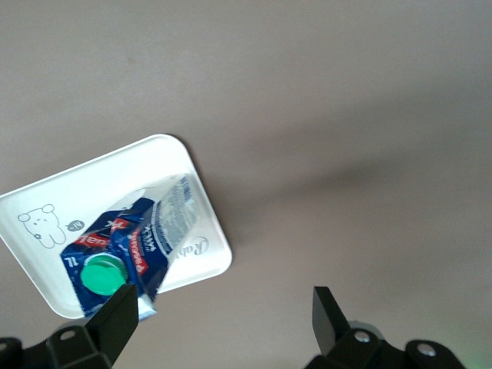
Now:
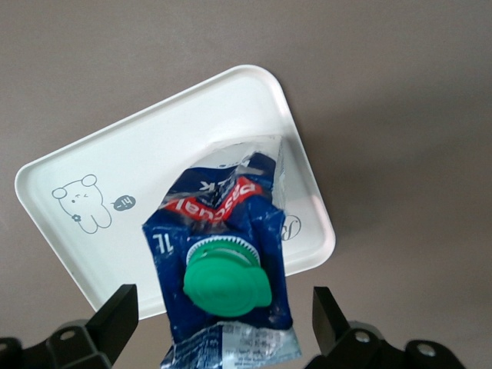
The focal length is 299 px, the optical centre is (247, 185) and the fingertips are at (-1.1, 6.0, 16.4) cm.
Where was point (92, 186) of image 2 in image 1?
[50, 213]
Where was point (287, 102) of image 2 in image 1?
[190, 156]
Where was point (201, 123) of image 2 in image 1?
[130, 170]
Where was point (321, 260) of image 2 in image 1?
[224, 268]
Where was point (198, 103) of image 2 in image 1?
[128, 157]
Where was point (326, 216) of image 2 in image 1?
[223, 235]
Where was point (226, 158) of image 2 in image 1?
[127, 202]
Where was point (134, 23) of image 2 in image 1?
[82, 100]
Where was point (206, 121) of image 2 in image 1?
[134, 168]
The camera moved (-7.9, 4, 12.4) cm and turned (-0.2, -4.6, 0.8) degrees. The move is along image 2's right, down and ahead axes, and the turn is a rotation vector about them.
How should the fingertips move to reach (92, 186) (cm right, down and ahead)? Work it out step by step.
In image 1: (50, 213)
Lens distortion: small
Without the rotation = (50, 213) rotated by (0.2, 4.6, -0.8) degrees = (83, 213)
Disparity in y = 213 - 186 = 27 px
Pixels from centre = 213 - 185 = 28 px
Depth = (focal length × move down - pixels from centre × move ahead) / disparity = (299 × 4 - 28 × 12.4) / 27 = (1196 - 347.2) / 27 = 848.8 / 27 = 31.4 cm
Right of the camera ≈ -16.5 cm
Down from the camera ≈ 0.1 cm
Offset = (right, down, depth) - fingertips = (-16.5, 0.1, 31.4) - (-1.1, 6.0, 16.4) = (-15.4, -5.9, 15.0) cm
Between the fingers? no
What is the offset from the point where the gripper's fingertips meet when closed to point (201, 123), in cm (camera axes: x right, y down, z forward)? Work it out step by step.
In image 1: (130, 170)
Lens distortion: small
Without the rotation = (130, 170) rotated by (0.2, 4.6, -0.8) degrees = (157, 171)
Disparity in y = 171 - 123 = 48 px
Pixels from centre = 171 - 185 = -14 px
Depth = (focal length × move down - pixels from centre × move ahead) / disparity = (299 × 4 - (-14) × 12.4) / 48 = (1196 - (-173.6)) / 48 = 1369.6 / 48 = 28.5 cm
Right of the camera = (x - centre x) × depth / focal length = (201 - 247) × 28.5 / 299 = -4.4 cm
Down from the camera = (y - centre y) × depth / focal length = (123 - 185) × 28.5 / 299 = -5.9 cm
Offset = (right, down, depth) - fingertips = (-4.4, -5.9, 28.5) - (-1.1, 6.0, 16.4) = (-3.3, -11.9, 12.1) cm
Between the fingers? no
